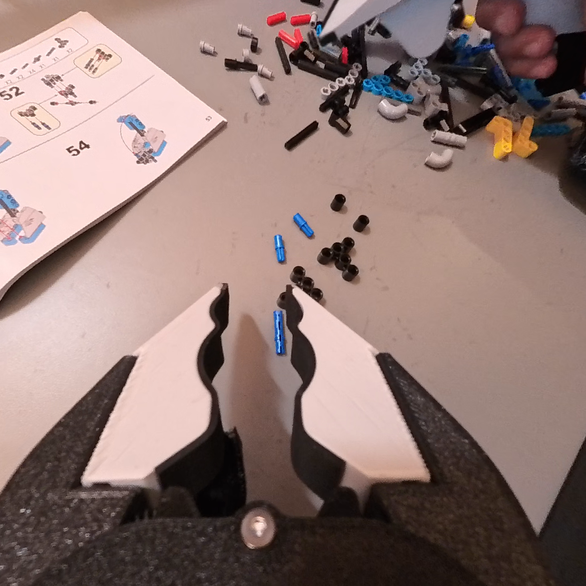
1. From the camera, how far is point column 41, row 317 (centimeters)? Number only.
15.0
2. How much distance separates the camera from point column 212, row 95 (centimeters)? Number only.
22.5
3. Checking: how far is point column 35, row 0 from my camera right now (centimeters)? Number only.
21.8
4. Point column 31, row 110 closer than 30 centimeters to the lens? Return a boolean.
True
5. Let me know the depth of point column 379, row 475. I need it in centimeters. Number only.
6.2
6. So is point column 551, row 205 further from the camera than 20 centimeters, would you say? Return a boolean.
True
